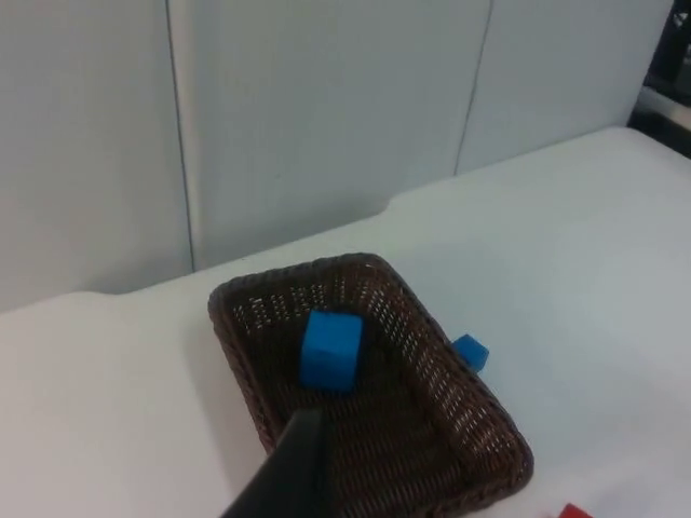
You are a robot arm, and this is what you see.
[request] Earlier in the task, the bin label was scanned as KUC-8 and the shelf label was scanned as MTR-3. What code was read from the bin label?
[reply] The bin label was read as KUC-8.
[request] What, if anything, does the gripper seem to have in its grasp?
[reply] Nothing that can be seen
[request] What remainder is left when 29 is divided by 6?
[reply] The remainder is 5, because 6 times 4 is 24 and 29 minus 24 is 5.
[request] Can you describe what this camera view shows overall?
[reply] A dark brown woven basket sits on a white surface with a blue block inside it and a smaller blue block just outside. Part of a red object shows at the bottom edge, and pale panels stand behind the surface. A dark, blurry shape reaches in from the bottom of the view.
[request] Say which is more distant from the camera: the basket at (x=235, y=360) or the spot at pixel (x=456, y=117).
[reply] That's the spot at pixel (x=456, y=117).
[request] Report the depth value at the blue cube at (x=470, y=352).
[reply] That's 63.8 centimeters.
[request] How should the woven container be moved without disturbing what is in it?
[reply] Keep it level and slide or lift it slowly so that its contents don't tip or roll.
